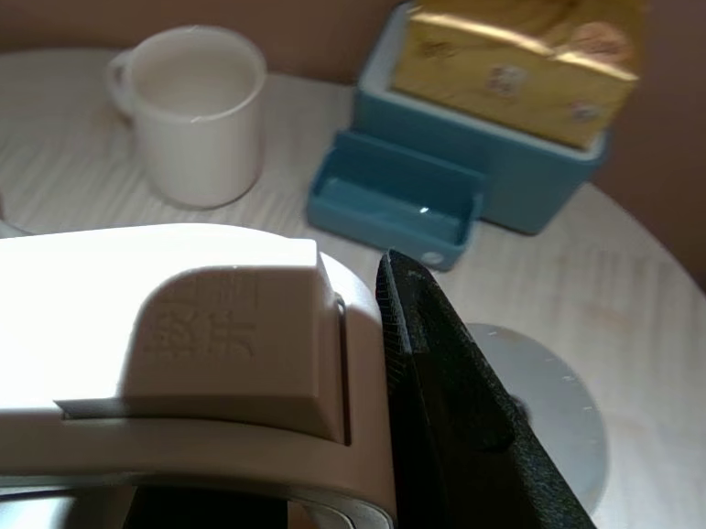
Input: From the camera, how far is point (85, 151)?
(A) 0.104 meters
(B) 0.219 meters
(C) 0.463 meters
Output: (C) 0.463 meters
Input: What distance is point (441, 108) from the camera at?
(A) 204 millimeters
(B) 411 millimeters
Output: (B) 411 millimeters
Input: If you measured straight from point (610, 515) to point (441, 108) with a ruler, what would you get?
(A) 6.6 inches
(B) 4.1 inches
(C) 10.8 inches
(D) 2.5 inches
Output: (C) 10.8 inches
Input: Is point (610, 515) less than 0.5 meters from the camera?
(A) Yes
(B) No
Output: (A) Yes
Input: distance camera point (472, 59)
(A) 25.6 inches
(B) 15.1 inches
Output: (B) 15.1 inches
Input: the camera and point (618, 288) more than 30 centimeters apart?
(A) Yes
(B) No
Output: (A) Yes
